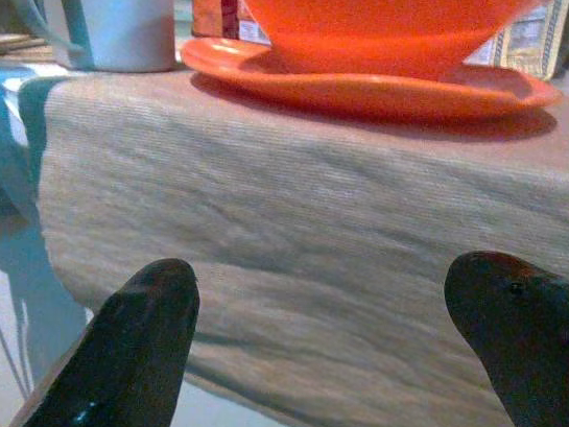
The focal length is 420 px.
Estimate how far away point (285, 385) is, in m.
0.23
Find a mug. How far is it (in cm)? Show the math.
Location: (108, 30)
Opposite edges: (32, 30), (173, 30)
Apparent size = 173 - 32 = 141 px
Actual size ≈ 8.1 cm
Distance = focal length · actual size / apparent size = 420 · 8.1 / 141 = 24.1 cm
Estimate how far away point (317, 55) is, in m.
0.22
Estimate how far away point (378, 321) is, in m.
0.18
